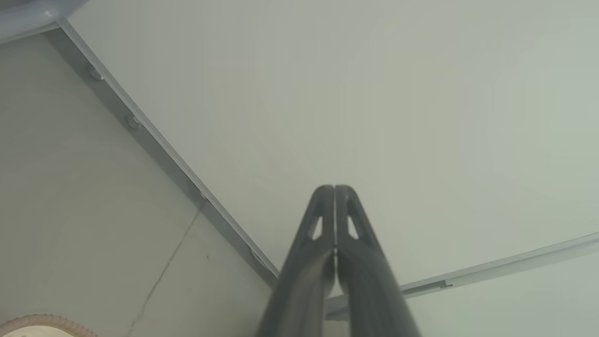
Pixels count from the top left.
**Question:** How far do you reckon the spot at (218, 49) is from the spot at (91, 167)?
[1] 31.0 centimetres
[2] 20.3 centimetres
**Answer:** [1]

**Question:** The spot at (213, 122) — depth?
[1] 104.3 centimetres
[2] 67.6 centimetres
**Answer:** [2]

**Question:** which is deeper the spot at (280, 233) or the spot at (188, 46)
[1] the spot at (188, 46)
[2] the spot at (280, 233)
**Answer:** [2]

